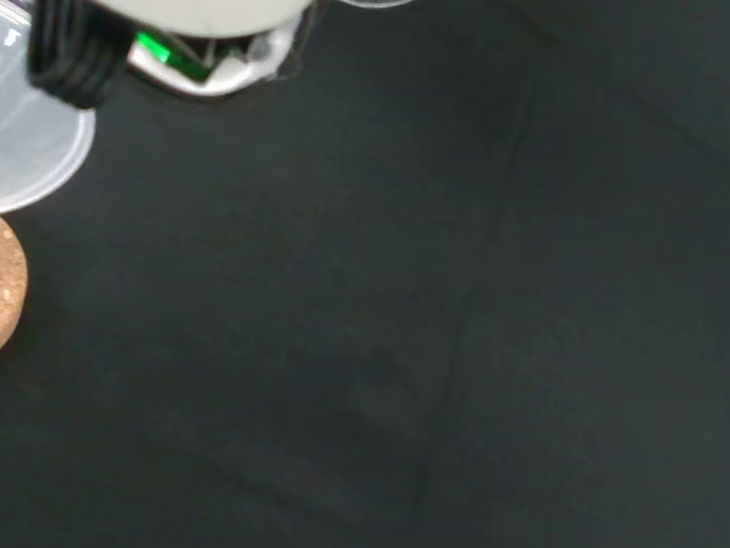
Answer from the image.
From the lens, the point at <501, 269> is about 49.2 centimeters away.
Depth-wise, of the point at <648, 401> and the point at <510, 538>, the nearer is the point at <510, 538>.
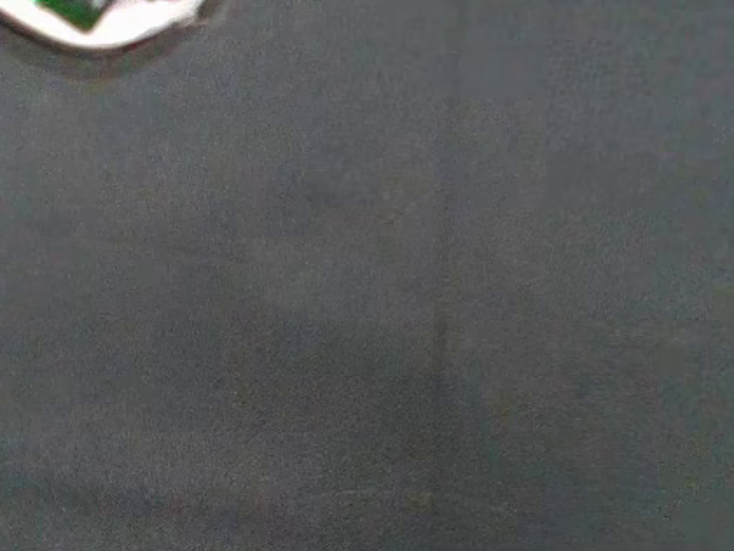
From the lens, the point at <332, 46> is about 32.5 centimeters away.
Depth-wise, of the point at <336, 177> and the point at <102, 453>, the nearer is the point at <102, 453>.
